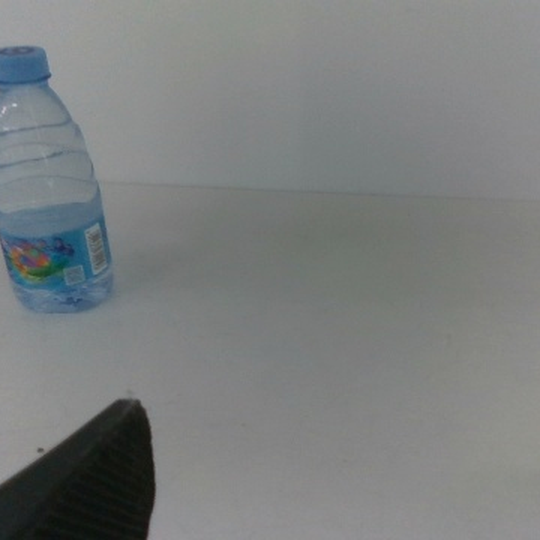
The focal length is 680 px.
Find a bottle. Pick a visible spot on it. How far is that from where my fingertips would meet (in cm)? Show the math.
Where the fingertips would meet: pixel (356, 456), depth ≈ 11.9 cm
Bottle: pixel (42, 182), depth ≈ 40.4 cm
Ahead = object depth - fingertip depth = 40.4 - 11.9 = 28.5 cm
Right of the fingertips ≈ -16.9 cm
Down from the fingertips ≈ -8.6 cm
Straight-line distance = sqrt(ahead^2 + right^2 + down^2) = sqrt(28.5^2 + (-16.9)^2 + (-8.6)^2) = 34.2 cm
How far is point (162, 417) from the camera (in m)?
0.363
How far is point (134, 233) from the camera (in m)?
0.554
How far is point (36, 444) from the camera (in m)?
0.344
